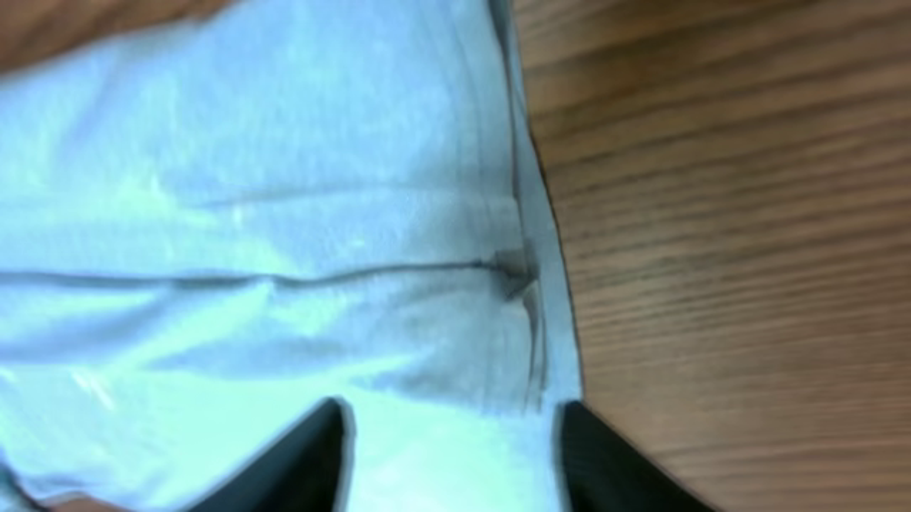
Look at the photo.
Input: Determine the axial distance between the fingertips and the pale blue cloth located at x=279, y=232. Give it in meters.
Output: Roughly 0.086 meters.
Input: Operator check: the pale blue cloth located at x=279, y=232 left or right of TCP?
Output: Looks like left.
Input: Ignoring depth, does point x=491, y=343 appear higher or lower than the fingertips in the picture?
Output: In the picture, point x=491, y=343 appears higher than the fingertips.
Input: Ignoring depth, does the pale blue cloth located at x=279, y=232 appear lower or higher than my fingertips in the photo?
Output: The pale blue cloth located at x=279, y=232 is higher in the photo.
